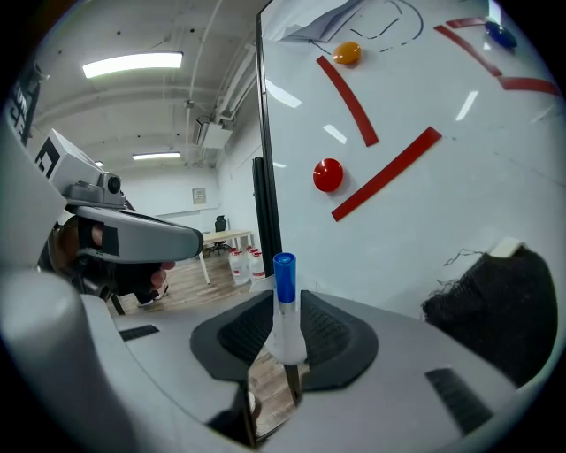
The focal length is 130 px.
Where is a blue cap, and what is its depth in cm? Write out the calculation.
Location: (284, 262)
Edge pixels: (284, 252), (284, 303)
Span in pixels = 303 − 252 = 51 px
True span ≈ 4.1 cm
Distance from the camera = focal length × true span / span in pixels = 130 × 4.1 / 51 = 10.5 cm
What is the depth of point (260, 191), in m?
0.19
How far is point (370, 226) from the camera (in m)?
0.10
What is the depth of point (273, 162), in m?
0.17
